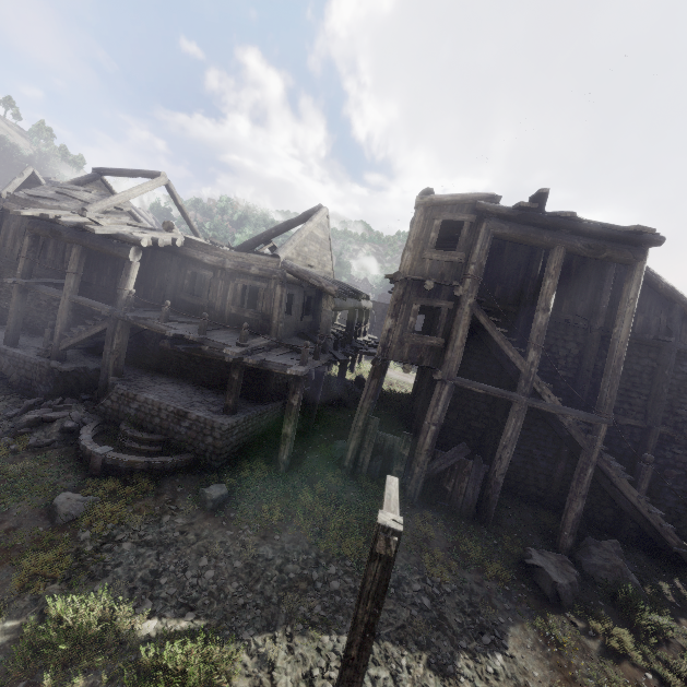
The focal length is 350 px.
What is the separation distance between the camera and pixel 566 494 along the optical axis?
12696mm

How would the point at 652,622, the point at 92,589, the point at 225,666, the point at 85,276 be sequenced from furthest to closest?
the point at 85,276, the point at 652,622, the point at 92,589, the point at 225,666

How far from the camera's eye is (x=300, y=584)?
8005 millimetres

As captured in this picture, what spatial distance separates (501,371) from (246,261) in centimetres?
1062

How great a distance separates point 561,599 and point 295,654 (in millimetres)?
6890

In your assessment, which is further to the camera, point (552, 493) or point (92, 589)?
point (552, 493)

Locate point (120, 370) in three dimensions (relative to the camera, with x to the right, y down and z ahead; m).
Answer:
(-8.08, 0.98, 12.70)

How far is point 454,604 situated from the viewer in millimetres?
8352

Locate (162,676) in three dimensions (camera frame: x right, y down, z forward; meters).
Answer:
(-2.95, 5.42, 5.74)

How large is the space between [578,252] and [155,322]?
1378cm

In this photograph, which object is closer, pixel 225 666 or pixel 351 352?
pixel 225 666

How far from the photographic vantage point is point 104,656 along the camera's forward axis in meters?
5.87

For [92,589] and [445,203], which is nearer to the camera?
[92,589]

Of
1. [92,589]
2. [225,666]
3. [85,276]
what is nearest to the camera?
[225,666]

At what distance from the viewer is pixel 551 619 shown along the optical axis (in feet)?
27.7

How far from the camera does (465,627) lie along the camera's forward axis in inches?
310

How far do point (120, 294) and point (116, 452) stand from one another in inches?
217

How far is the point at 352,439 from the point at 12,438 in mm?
10197

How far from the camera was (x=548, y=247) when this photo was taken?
10.7 m

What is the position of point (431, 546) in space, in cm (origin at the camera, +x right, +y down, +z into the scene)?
(248, 569, 984)

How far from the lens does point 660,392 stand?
11987mm

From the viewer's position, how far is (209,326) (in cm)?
1330

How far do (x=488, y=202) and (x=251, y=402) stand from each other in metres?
10.8
